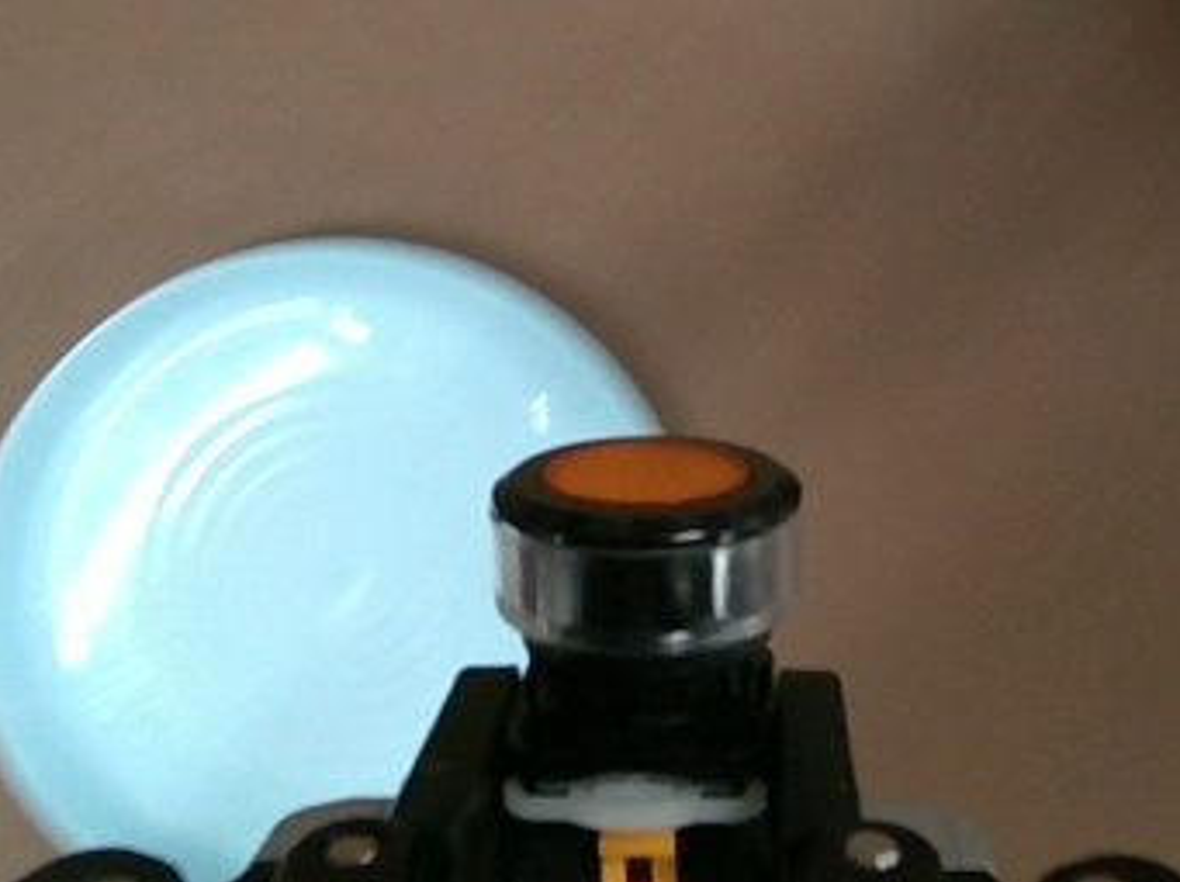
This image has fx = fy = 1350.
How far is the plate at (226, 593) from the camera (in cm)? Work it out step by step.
Real size ≈ 18.4 cm
Opposite edges: (21, 800), (505, 276)
Apparent size = √((505 − 21)² + (800 − 276)²) = 713 px
Distance from the camera = focal length × real size ÷ apparent size = 1350 × 18.4 ÷ 713 = 34.8 cm
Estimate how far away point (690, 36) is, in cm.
37.2
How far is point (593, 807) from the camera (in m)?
0.132
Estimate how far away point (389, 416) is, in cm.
36.1
